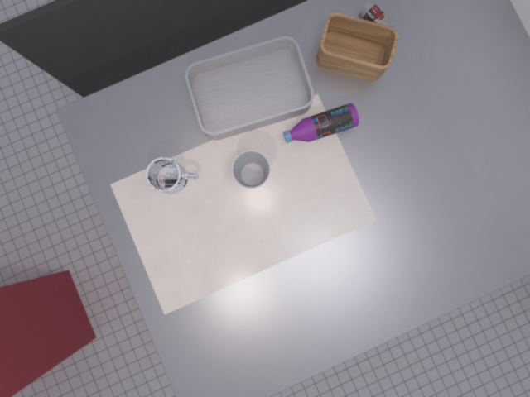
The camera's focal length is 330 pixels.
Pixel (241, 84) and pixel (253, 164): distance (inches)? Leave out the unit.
8.3
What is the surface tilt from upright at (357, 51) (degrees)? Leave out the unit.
90
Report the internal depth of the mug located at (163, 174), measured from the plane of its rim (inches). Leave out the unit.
2.8
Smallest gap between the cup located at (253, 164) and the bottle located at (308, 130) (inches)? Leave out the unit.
3.0
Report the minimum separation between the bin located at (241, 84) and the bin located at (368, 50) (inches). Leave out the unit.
1.7
